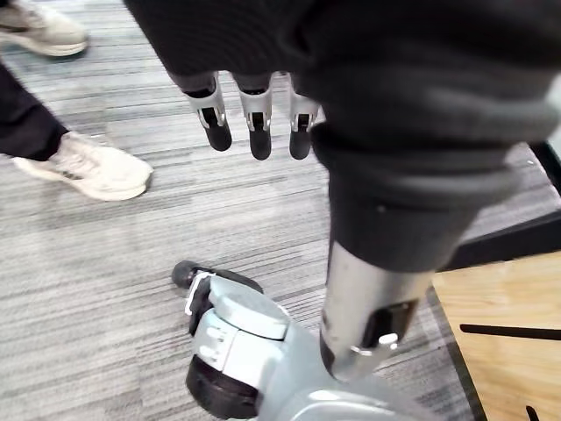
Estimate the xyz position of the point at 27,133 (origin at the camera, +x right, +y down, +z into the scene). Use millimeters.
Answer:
(-472, -154, 477)

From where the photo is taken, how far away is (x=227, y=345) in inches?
8.48

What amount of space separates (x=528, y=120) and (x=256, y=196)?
64.0cm

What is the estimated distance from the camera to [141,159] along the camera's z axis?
2.141 feet

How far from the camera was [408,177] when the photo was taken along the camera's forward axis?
5.3cm

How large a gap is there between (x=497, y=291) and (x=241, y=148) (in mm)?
641

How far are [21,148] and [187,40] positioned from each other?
640mm

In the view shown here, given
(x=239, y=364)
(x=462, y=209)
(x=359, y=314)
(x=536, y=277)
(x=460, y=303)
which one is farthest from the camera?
(x=460, y=303)

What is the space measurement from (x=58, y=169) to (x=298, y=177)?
53.7cm

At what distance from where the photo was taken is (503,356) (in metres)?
0.511

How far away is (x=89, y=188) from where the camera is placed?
58.8 cm

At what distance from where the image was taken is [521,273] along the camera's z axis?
0.437 m

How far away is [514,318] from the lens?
0.467m

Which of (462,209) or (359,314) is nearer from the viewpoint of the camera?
(462,209)

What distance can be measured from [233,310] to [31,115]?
1.776ft

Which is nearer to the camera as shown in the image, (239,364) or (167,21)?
(167,21)

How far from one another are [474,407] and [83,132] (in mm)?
1145

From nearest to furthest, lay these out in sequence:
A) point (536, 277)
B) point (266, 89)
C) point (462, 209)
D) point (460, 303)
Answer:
1. point (462, 209)
2. point (266, 89)
3. point (536, 277)
4. point (460, 303)

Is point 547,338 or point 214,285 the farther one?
point 547,338

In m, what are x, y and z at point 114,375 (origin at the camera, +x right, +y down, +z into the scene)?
(-0.340, 0.308, 0.520)

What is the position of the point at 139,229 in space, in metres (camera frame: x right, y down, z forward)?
(-0.336, 0.024, 0.602)

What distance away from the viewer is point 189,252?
607 millimetres

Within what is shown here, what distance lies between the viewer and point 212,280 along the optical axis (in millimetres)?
308
